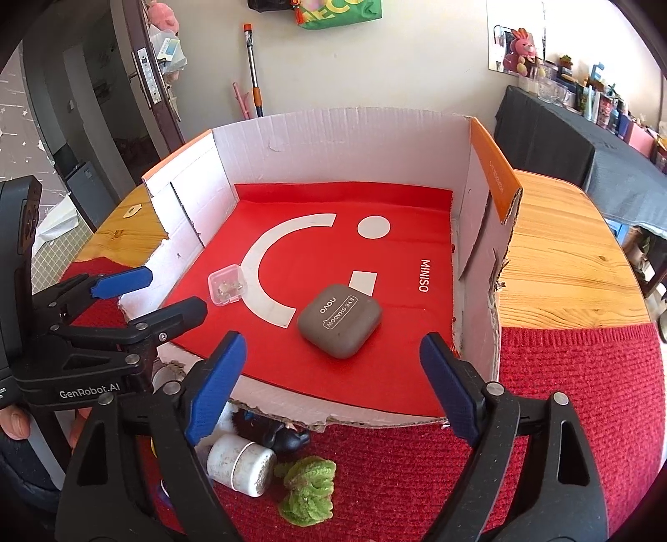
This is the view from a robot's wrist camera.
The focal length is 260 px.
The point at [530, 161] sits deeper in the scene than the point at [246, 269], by 0.435 m.
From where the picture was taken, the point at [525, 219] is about 0.240 m away.
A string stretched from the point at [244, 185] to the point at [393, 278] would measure 0.211 m.
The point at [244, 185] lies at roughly 0.294 m from the camera.
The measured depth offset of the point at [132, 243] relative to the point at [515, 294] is 0.145 m.
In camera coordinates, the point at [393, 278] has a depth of 0.206 m.
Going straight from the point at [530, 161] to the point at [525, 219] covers 0.730 m.
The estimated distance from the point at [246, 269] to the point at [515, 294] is 0.249 m.
